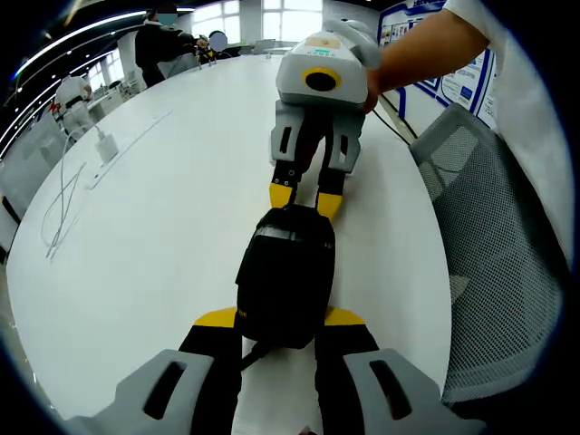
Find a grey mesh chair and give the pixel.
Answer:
(489, 227)

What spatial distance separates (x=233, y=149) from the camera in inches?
10.73

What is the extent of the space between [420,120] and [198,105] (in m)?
2.75

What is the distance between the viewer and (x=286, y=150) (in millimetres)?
168

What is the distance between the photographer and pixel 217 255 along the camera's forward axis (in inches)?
6.81

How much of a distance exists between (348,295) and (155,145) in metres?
0.40

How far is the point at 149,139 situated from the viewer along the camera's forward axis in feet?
1.02

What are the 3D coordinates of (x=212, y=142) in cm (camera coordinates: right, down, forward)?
(-12.2, -13.1, 28.5)

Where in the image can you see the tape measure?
(285, 266)

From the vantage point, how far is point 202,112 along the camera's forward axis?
0.37 m

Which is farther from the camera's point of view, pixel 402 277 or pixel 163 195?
pixel 163 195

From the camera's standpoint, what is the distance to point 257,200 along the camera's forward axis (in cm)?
21.3

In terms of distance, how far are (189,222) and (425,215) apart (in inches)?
11.77

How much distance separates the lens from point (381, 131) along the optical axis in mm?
342

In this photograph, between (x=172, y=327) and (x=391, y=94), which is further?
(x=391, y=94)

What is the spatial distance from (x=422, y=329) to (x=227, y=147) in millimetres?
350

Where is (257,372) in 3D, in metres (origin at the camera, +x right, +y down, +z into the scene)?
(-0.021, 0.117, 0.113)

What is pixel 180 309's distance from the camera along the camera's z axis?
13.9cm

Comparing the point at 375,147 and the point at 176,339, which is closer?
the point at 176,339
